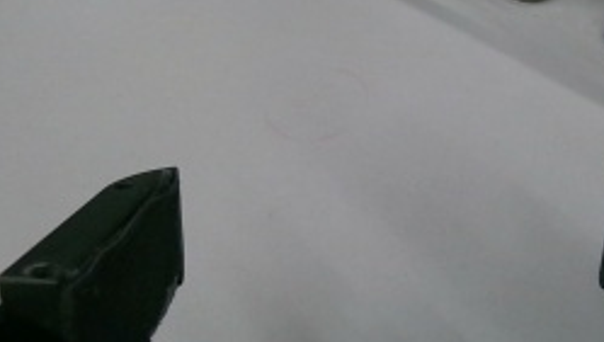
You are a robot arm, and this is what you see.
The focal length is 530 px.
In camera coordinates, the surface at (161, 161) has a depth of 19.2 cm.
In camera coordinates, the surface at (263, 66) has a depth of 21.4 cm.
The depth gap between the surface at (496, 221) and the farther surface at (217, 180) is 3.0 cm.
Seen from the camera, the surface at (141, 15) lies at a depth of 25.5 cm.
